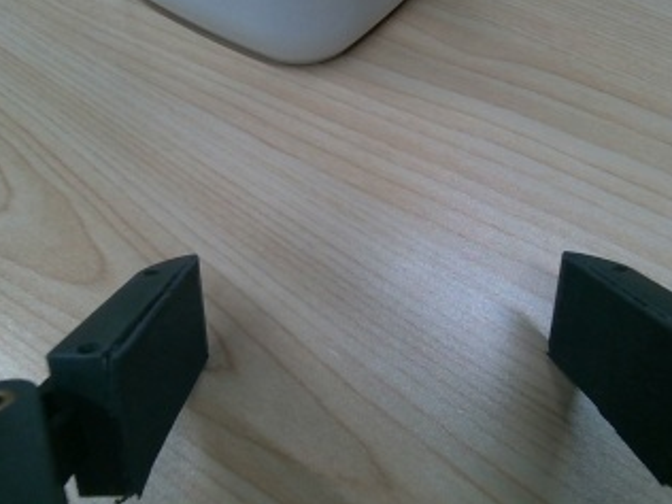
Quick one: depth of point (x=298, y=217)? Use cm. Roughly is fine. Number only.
12
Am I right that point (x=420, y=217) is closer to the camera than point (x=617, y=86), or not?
Yes
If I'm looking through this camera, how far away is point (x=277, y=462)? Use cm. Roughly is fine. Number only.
9
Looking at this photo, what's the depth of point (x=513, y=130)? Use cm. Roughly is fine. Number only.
13
